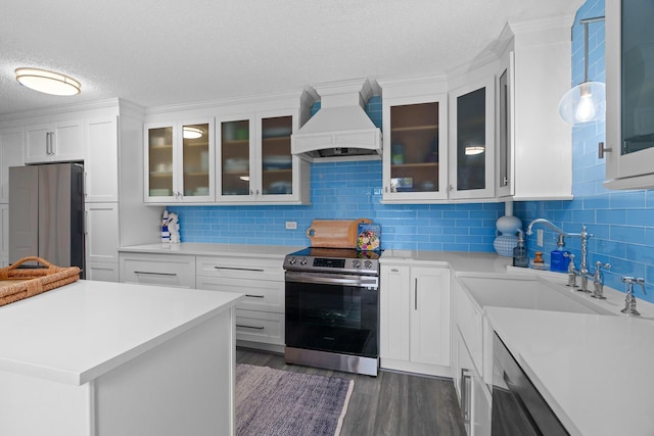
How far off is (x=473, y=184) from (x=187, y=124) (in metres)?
2.89

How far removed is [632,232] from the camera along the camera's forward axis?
1.31m

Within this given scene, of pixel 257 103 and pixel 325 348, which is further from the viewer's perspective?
pixel 257 103

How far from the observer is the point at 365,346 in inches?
96.9

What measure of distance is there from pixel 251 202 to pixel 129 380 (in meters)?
2.29

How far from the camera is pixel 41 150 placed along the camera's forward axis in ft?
11.4

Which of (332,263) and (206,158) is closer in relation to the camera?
(332,263)

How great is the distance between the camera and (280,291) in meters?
2.77

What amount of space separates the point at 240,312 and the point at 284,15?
2.41 metres

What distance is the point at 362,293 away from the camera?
8.05 feet

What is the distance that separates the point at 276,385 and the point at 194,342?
141cm

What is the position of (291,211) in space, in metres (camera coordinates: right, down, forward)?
(-0.38, -0.07, 3.32)

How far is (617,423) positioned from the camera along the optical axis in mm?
498

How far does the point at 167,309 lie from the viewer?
3.84 ft

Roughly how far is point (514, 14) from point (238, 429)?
9.67 ft

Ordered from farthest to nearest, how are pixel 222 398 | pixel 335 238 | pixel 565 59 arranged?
pixel 335 238
pixel 565 59
pixel 222 398

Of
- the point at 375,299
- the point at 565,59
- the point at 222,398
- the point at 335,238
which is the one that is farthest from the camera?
the point at 335,238

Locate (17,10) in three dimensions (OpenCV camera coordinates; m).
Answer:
(-1.77, -1.19, 1.77)

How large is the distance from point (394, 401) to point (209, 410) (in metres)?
1.38

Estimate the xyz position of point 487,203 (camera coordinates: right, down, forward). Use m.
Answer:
(1.45, -0.13, 2.79)

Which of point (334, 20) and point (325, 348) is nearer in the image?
point (334, 20)

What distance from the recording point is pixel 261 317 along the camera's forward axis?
285 cm

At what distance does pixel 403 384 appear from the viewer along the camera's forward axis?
2.35 m
